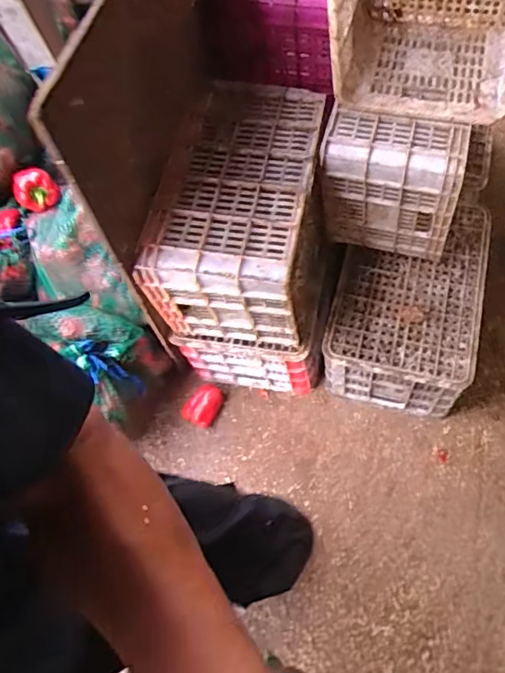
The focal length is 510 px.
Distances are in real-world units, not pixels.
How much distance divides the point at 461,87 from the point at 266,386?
35.59 inches

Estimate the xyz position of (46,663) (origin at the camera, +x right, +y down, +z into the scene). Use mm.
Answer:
(-152, 244, 451)

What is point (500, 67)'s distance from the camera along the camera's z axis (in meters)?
0.94

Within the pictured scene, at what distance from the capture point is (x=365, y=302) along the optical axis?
120.7 cm

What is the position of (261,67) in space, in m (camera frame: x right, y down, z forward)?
(0.020, -0.601, 1.074)

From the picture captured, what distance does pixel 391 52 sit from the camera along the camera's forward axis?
105.0cm

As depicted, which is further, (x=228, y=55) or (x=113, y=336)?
(x=113, y=336)

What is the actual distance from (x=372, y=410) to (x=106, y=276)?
2.509 feet

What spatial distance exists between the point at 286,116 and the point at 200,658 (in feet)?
3.15

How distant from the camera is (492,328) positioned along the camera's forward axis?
141.7cm

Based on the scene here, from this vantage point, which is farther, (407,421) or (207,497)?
(407,421)

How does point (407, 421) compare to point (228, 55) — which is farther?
point (407, 421)

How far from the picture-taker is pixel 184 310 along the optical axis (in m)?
1.08

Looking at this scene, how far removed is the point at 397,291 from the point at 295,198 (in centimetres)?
41.1

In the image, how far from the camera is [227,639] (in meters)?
0.33

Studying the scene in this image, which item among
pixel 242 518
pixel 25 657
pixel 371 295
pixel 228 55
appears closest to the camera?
pixel 25 657

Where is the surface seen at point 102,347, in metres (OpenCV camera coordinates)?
(-0.336, 0.016, 1.250)

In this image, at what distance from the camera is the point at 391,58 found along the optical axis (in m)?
1.04

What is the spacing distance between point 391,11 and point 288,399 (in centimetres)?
101.8

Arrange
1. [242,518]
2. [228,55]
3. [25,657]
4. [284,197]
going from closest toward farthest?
[25,657] < [242,518] < [284,197] < [228,55]

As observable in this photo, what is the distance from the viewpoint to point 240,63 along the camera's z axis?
1070 millimetres

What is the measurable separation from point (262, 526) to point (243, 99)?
0.83m

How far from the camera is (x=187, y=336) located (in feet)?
4.00
